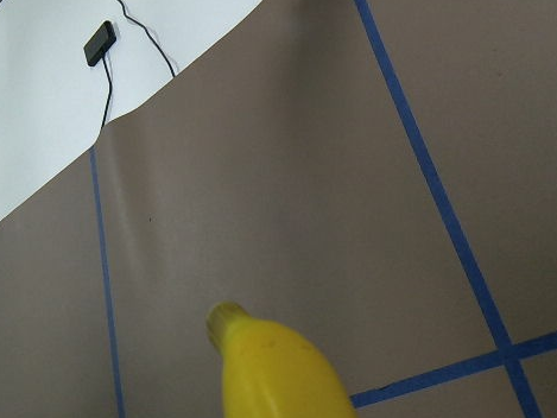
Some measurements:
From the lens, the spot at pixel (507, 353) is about 14.2 inches away.
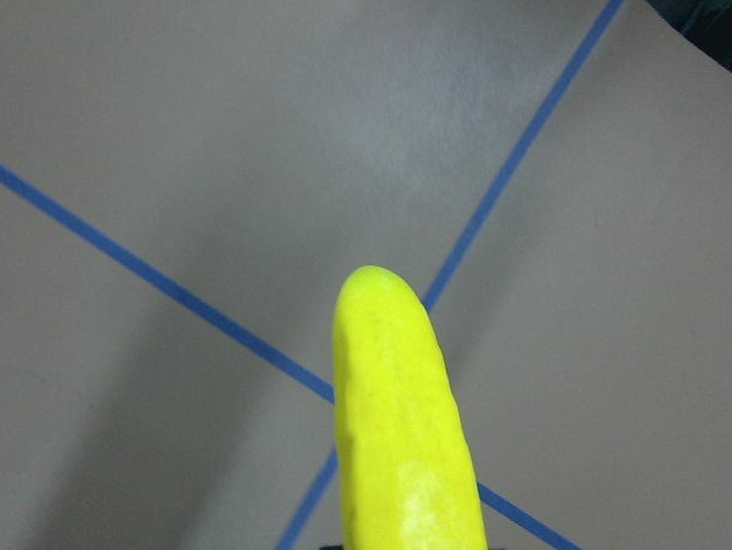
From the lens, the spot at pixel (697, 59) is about 18.5 inches away.
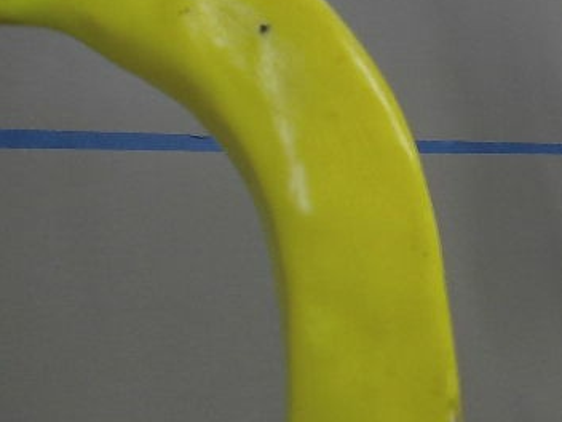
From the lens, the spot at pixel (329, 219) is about 5.7 inches away.
